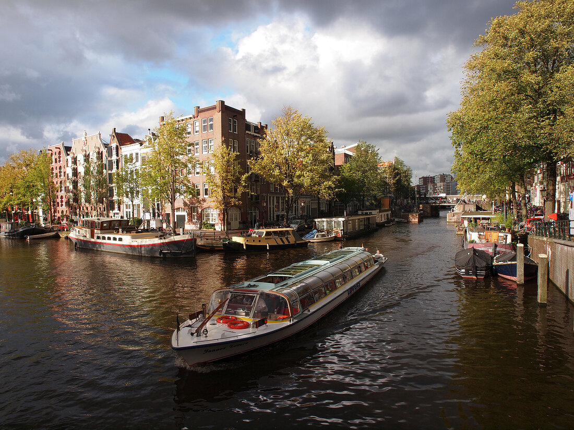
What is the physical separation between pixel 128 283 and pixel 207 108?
3594 cm

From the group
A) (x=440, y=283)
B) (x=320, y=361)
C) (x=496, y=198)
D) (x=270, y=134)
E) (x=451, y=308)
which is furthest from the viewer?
(x=496, y=198)

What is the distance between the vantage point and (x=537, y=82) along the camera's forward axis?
1053 inches

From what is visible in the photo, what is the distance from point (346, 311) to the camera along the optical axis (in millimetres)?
17766

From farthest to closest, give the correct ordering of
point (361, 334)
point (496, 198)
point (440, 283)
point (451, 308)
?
1. point (496, 198)
2. point (440, 283)
3. point (451, 308)
4. point (361, 334)

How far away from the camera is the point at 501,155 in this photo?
28125mm

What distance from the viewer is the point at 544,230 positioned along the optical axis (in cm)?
2284

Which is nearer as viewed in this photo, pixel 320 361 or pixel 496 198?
pixel 320 361

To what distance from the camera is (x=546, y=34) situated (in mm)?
26562

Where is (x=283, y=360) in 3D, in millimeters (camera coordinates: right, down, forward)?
(-143, 5325, 12320)

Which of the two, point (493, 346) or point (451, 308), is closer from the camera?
point (493, 346)

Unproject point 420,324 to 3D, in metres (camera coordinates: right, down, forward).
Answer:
(6.14, 5.05, 15.52)

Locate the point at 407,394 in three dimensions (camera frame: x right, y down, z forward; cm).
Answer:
(354, 530, 995)

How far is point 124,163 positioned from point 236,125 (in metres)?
22.7

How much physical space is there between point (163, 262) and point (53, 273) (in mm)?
8996

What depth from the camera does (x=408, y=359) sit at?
1215 centimetres

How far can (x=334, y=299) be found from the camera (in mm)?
17234

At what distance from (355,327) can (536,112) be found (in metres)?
23.8

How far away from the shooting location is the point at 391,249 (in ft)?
130

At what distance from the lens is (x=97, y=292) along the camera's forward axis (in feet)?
73.4

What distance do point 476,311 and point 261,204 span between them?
45.6 metres

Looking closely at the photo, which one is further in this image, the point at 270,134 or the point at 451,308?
the point at 270,134

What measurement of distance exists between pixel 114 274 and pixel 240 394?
21.7m
